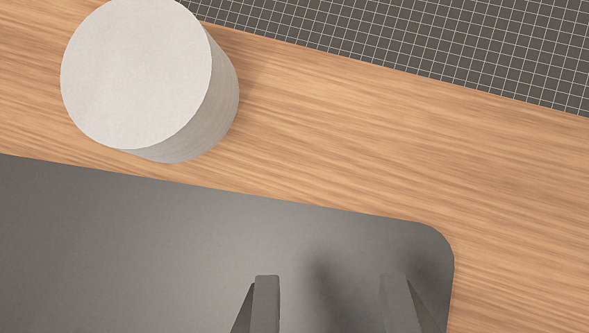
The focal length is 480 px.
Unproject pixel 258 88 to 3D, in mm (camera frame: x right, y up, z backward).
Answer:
(-13, 29, -175)

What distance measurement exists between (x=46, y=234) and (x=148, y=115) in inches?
2.80

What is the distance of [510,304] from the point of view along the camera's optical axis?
0.152 m

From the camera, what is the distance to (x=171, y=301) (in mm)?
168

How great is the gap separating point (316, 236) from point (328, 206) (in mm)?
11

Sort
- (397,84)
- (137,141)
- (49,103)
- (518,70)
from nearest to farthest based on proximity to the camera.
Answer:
(137,141) → (397,84) → (49,103) → (518,70)

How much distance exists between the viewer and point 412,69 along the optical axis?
981mm

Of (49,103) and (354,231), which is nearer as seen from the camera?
(354,231)

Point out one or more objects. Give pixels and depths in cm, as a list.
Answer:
- cylinder (148, 81): 14.8 cm

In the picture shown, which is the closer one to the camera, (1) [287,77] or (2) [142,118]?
(2) [142,118]

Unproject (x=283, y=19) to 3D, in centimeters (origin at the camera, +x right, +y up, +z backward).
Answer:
(-2.3, 32.1, -103.9)

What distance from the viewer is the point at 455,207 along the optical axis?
15.9cm

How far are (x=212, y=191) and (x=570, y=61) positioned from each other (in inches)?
38.42

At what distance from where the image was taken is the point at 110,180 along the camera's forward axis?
178 mm

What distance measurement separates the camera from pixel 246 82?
0.176 m

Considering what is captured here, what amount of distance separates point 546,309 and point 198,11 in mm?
1046

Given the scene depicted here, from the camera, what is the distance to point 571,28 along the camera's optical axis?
0.942 m

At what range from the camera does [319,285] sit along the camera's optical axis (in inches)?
6.33
